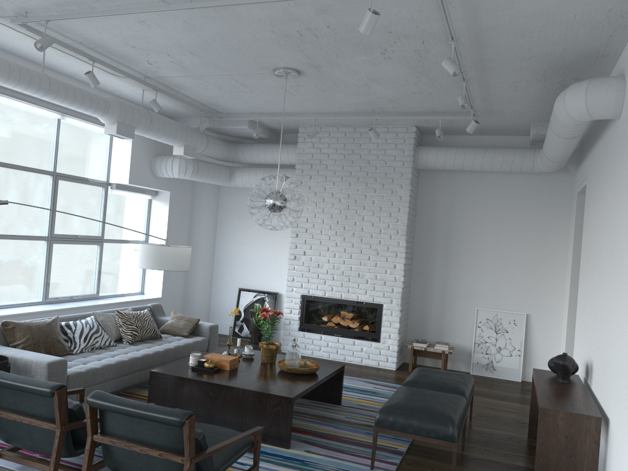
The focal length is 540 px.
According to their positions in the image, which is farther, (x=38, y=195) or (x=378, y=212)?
(x=38, y=195)

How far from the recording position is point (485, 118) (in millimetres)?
6455

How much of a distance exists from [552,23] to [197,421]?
3986 millimetres

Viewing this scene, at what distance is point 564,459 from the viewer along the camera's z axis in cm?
359

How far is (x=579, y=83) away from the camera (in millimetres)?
4116

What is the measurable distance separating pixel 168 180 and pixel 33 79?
10.6 feet

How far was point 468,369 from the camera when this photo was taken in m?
7.36

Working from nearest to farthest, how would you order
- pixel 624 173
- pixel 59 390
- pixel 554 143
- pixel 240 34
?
pixel 59 390, pixel 624 173, pixel 240 34, pixel 554 143

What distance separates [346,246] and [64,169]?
21.6 m

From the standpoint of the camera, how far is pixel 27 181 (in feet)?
74.8

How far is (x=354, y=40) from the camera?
4.34 metres

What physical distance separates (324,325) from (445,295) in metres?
1.73

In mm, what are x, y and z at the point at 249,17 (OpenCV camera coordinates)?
(-477, -1621, 4044)

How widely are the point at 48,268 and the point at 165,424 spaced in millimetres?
4399

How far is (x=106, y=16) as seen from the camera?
4.03 meters

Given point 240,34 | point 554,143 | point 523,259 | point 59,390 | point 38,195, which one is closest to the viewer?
point 59,390

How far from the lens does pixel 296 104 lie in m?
6.55

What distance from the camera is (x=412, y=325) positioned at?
301 inches

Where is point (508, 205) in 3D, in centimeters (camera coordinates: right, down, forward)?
(260, -41, 728)

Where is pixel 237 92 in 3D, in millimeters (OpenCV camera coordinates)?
(-878, -1634, 6206)

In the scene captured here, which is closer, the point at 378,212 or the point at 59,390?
the point at 59,390

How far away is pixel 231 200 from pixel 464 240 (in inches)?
145
